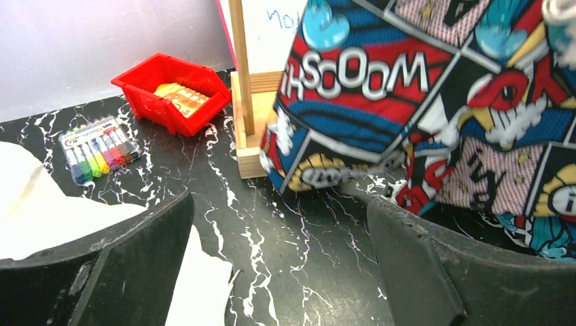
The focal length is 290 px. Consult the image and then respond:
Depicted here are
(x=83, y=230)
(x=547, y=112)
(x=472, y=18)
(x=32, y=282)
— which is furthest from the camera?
(x=83, y=230)

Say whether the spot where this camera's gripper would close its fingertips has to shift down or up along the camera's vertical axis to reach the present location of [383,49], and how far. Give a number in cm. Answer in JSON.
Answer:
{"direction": "up", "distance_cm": 12.4}

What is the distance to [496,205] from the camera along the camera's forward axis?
0.35m

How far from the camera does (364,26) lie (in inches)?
10.23

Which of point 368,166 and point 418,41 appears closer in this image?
point 418,41

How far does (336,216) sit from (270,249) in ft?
0.35

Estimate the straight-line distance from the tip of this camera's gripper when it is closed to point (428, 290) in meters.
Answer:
0.08

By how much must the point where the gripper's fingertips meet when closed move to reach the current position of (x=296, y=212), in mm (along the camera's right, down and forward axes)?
(22, 51, 278)

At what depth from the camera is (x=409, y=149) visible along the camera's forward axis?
1.080 feet

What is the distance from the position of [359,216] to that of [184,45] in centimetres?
52.5

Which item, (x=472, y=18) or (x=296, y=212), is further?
(x=296, y=212)

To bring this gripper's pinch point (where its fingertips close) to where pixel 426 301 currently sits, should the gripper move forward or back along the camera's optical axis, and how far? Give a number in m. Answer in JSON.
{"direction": "back", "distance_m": 0.061}

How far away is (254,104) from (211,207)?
24.6 cm

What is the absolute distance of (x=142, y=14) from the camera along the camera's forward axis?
578 millimetres

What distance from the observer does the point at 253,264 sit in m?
0.38

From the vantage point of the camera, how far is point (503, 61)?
250 millimetres

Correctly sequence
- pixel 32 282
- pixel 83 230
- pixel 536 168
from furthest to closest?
pixel 83 230 > pixel 536 168 > pixel 32 282

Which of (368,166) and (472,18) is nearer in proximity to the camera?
(472,18)

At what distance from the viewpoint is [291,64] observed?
309mm

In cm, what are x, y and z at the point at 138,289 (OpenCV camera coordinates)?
(-4.7, 4.1, 9.5)

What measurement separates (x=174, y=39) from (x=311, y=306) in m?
0.59

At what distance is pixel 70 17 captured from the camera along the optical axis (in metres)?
0.53

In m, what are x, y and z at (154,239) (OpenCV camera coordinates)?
(-0.047, 0.027, 0.106)

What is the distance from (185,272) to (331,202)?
22.2 cm

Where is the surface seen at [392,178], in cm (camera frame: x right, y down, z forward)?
(17.5, 2.1, 46.7)

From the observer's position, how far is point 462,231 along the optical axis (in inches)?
15.95

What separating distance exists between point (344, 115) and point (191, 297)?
0.26 m
